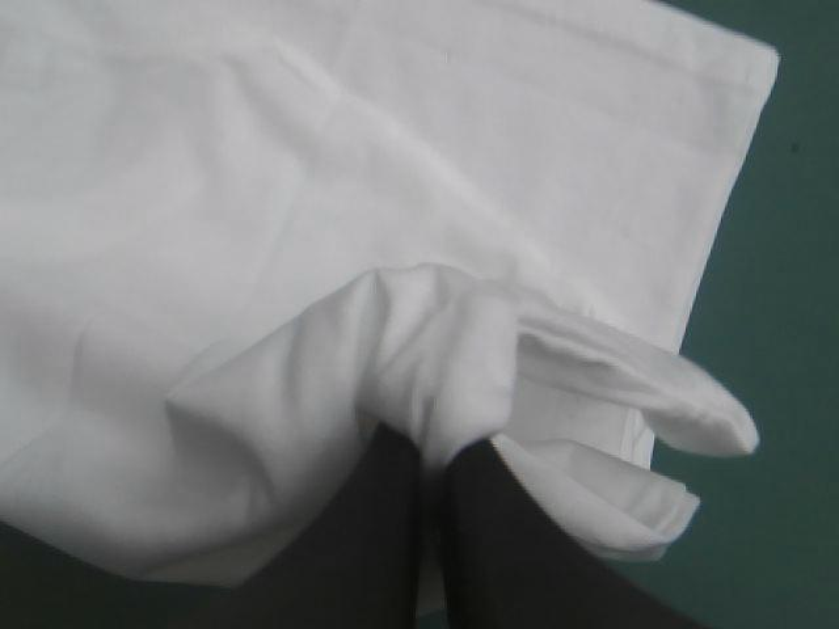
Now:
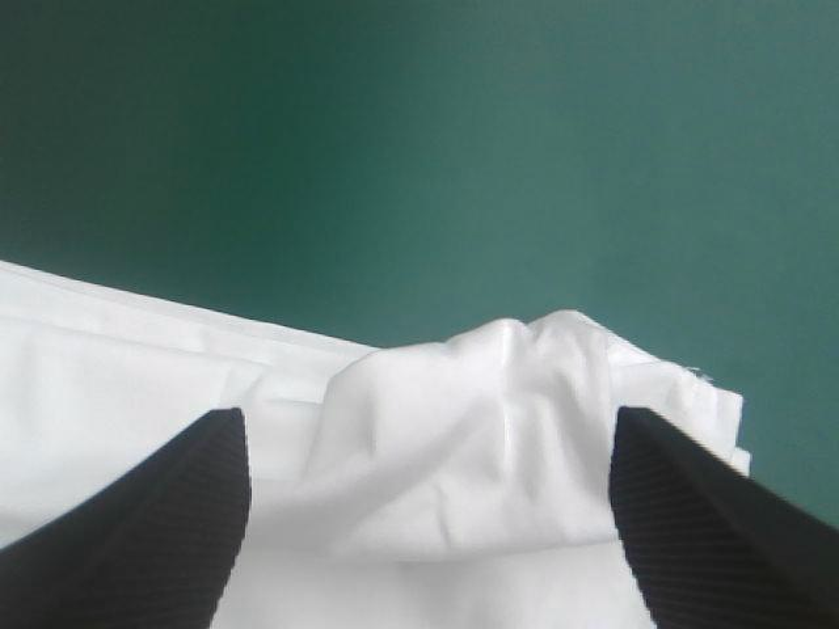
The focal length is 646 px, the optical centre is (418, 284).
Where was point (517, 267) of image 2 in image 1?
out of view
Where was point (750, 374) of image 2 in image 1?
[782, 18]
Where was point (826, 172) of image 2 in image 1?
out of view
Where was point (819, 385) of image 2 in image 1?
[833, 34]
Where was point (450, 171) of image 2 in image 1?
out of view
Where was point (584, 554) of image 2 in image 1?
[635, 127]
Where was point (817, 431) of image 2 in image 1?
[826, 66]
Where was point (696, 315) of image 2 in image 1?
out of view
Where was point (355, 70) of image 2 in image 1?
out of view
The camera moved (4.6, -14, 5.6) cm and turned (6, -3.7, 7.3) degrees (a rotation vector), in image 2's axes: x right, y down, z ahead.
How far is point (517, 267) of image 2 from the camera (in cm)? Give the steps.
Match in image 1: out of view, so can't triangulate
Depth by eye ≈ 24.6 cm
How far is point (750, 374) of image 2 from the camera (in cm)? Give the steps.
Match in image 1: (782, 18)
Lens distortion: small
Without the rotation = (782, 18) rotated by (-6, 3.7, -7.3) degrees = (790, 40)
Shift in y = 40 − 374 = -334 px
Pixels from centre = 40 − 284 = -244 px
Depth = (focal length × move down − pixels from centre × move ahead) ÷ shift = (646 × (-14) − (-244) × 5.6) ÷ (-334) = (-9044 − (-1366.4)) ÷ (-334) = -7677.6 ÷ (-334) = 23.0 cm
